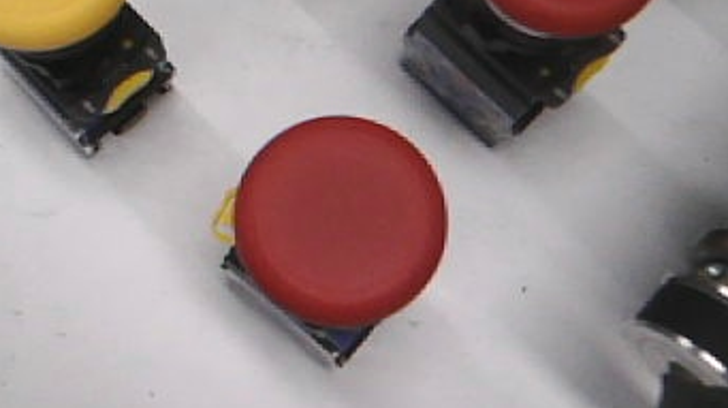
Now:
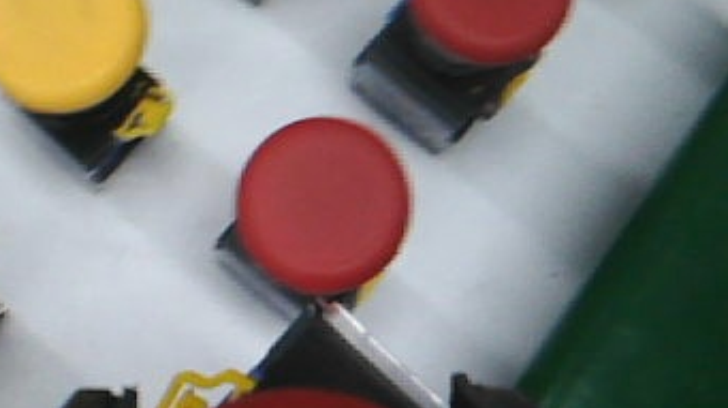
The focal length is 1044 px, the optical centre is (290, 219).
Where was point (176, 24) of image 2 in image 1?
out of view
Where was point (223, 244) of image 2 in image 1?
[419, 22]
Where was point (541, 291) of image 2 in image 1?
out of view
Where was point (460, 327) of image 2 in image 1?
[655, 160]
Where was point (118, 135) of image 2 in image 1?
out of view
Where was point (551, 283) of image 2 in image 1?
out of view
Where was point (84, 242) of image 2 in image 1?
[259, 27]
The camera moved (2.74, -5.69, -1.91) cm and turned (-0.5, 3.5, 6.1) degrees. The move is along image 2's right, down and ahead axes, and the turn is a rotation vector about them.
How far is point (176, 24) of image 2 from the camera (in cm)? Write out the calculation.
In image 1: out of view, so can't triangulate
Estimated depth ≈ 30.6 cm
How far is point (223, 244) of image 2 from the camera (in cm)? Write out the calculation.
In image 1: (419, 22)
Lens distortion: small
Without the rotation = (419, 22) rotated by (0.5, -3.5, -6.1) degrees = (333, 4)
Shift in y = 4 − 244 = -240 px
Pixels from centre = 4 − 219 = -215 px
Depth = (focal length × move down − pixels from centre × move ahead) / shift = (1044 × (-5.69) − (-215) × (-1.91)) / (-240) = (-5940.36 − 410.65) / (-240) = -6351.01 / (-240) = 26.5 cm
